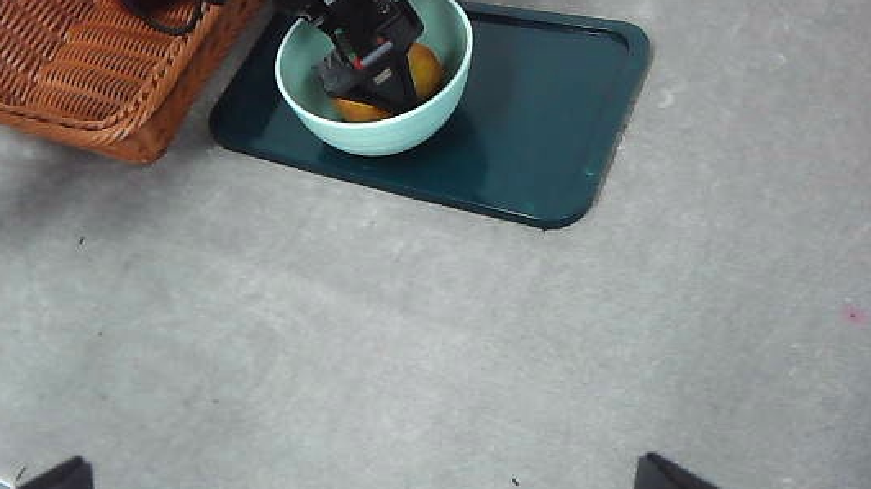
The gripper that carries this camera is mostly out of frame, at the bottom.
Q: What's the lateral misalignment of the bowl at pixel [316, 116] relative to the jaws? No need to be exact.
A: Left by 3 cm
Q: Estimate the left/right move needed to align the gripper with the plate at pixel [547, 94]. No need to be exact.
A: Right by 12 cm
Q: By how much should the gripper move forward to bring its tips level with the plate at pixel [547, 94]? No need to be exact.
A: 38 cm
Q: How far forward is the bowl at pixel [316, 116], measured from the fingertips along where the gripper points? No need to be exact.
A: 36 cm
